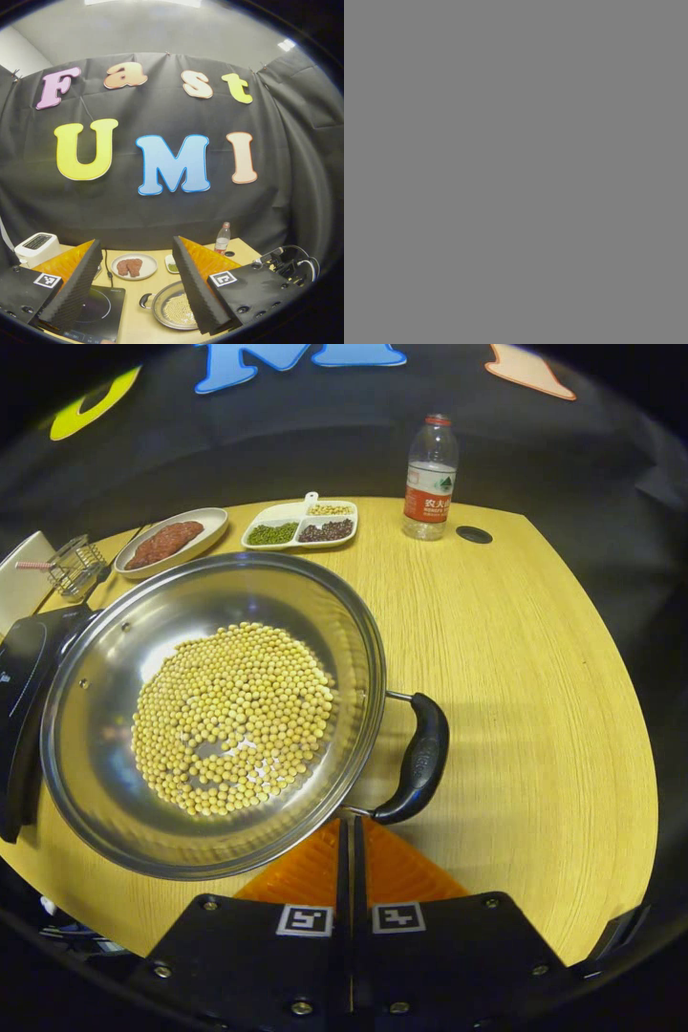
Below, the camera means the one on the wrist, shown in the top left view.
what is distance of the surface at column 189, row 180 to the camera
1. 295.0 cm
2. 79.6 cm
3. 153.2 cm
2. 79.6 cm
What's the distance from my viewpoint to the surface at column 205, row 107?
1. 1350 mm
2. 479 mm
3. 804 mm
3. 804 mm
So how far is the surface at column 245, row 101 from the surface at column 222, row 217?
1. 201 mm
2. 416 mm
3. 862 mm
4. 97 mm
3. 862 mm
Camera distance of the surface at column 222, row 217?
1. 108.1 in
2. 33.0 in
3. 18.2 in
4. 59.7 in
2. 33.0 in
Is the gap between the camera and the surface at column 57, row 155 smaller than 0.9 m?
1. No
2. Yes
2. Yes
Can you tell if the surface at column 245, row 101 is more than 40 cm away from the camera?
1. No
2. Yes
2. Yes
